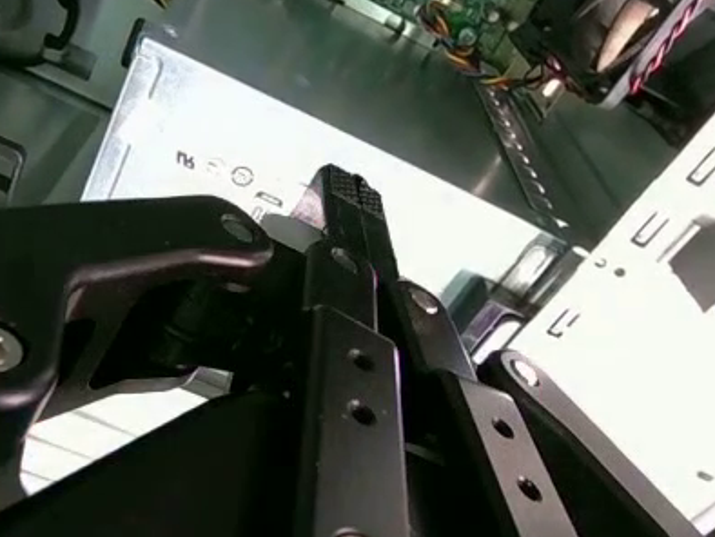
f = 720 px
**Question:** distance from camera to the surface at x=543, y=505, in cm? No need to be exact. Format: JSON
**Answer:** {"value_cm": 8}

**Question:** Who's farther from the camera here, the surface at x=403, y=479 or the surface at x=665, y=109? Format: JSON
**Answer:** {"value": "surface at x=665, y=109"}

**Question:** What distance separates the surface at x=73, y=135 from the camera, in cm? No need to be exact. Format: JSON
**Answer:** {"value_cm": 32}

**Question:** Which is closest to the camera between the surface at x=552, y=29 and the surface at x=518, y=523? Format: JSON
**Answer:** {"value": "surface at x=518, y=523"}

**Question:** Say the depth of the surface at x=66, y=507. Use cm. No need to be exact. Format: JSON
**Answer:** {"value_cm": 6}

